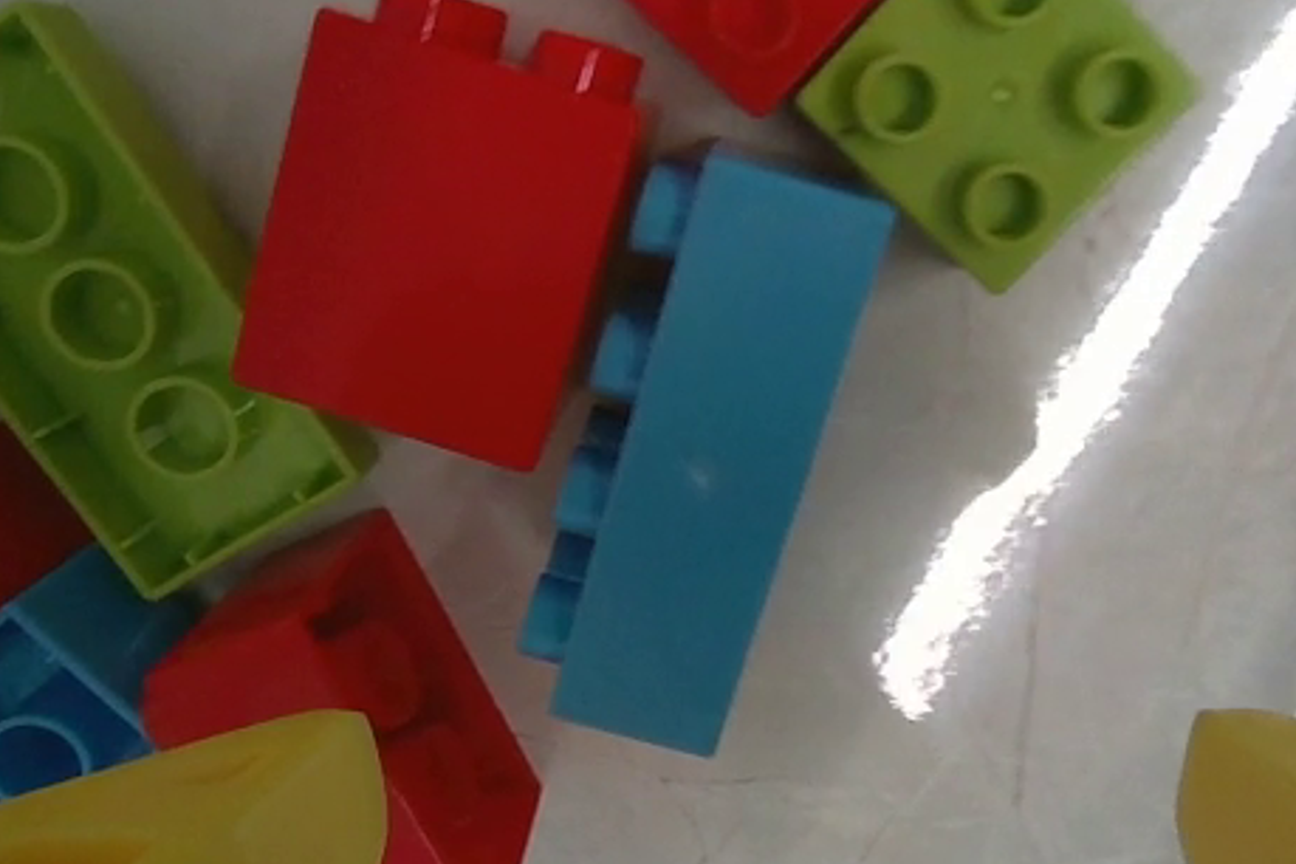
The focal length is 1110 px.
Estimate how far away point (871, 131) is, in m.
0.116
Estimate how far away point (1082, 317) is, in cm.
14.3
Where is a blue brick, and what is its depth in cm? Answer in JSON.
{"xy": [704, 447], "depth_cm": 11.3}
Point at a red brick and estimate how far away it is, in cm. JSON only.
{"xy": [450, 235], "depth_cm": 10.8}
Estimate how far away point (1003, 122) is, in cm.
11.8
